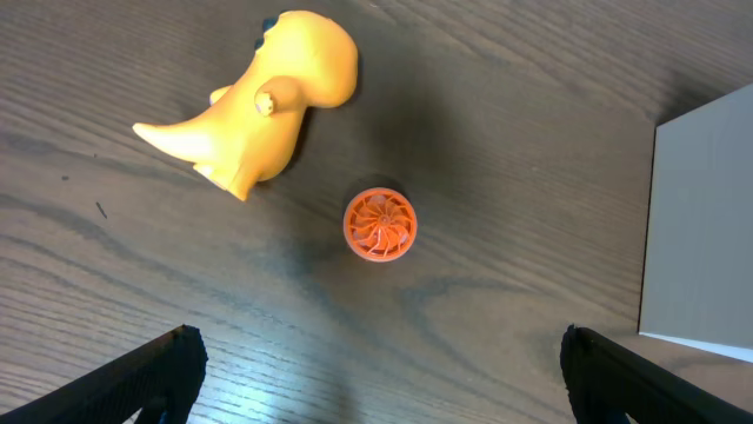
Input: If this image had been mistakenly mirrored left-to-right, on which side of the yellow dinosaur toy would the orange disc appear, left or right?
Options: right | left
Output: left
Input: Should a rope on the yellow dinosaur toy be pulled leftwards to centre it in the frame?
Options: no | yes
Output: no
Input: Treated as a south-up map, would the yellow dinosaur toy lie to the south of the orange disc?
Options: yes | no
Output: yes
